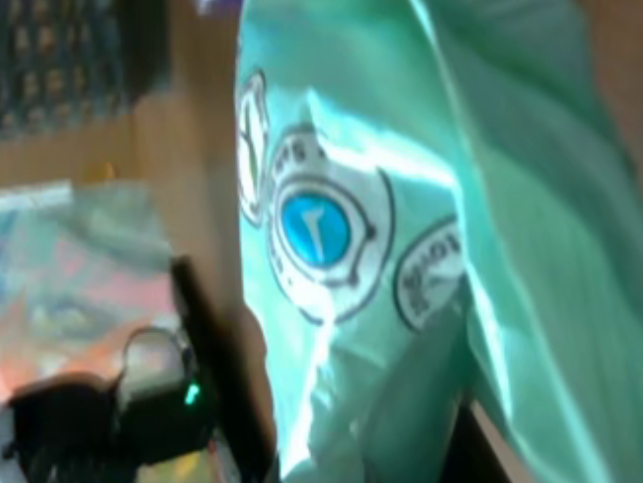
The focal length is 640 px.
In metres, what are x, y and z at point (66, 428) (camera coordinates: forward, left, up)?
(0.514, 0.195, -0.143)

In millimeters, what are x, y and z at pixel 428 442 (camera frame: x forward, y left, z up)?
(71, -12, -22)

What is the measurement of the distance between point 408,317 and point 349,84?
0.088ft

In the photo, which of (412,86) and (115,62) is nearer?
(412,86)

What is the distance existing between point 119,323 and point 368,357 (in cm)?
115.6

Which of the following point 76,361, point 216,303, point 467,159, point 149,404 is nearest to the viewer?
point 467,159

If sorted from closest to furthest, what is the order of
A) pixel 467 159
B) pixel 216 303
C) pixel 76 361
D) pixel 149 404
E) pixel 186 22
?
pixel 467 159
pixel 186 22
pixel 149 404
pixel 216 303
pixel 76 361

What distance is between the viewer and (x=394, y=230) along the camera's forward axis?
7.0cm

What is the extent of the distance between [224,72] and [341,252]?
14.32 inches

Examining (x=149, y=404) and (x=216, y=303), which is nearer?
(x=149, y=404)

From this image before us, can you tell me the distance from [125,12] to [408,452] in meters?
0.543

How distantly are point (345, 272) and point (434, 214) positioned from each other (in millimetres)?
12

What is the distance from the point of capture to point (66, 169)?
100.0cm

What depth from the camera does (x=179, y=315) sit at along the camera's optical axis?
0.669 metres

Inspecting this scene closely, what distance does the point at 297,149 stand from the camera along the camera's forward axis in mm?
74

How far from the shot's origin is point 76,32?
531 millimetres

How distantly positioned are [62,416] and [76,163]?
571 mm

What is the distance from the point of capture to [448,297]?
0.069 meters

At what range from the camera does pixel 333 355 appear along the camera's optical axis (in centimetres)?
7.2

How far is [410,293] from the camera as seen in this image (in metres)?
0.070

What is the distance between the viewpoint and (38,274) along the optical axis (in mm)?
1068

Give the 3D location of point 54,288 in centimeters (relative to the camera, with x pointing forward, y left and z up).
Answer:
(108.9, 43.5, -7.5)

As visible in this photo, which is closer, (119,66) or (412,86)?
(412,86)
